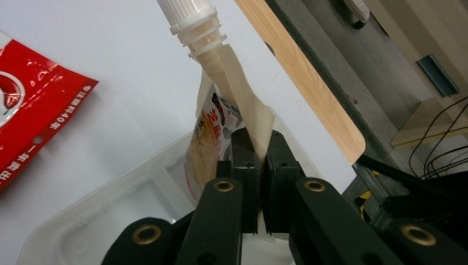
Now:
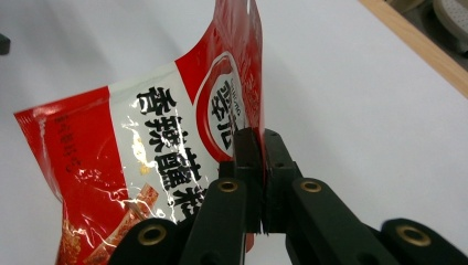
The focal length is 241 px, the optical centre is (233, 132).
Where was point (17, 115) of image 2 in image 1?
out of view
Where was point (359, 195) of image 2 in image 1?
[129, 68]
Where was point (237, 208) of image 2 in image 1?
on the gripper
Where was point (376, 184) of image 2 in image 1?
[147, 63]
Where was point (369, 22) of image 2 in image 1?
out of view
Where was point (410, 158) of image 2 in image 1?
[182, 51]
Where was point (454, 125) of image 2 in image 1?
[229, 36]
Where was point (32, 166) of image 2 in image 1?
out of view
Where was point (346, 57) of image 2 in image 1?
out of view
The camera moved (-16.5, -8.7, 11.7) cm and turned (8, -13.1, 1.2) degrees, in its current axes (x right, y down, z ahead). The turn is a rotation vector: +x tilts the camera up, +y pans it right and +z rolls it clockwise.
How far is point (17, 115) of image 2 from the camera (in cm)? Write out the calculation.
In image 1: out of view, so can't triangulate
Depth by eye ≈ 18.2 cm
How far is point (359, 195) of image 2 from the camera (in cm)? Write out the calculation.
In image 1: (129, 68)
Lens distortion: small
Corrected for the turn = (129, 68) rotated by (-8, 13.1, -1.2) degrees = (190, 108)
Parallax in x = 190 − 359 = -169 px
Pixels from centre = 190 − 233 = -43 px
Depth = (focal length × move right − pixels from centre × move ahead) ÷ parallax = (241 × (-16.5) − (-43) × 11.7) ÷ (-169) = (-3976.5 − (-503.1)) ÷ (-169) = -3473.4 ÷ (-169) = 20.6 cm
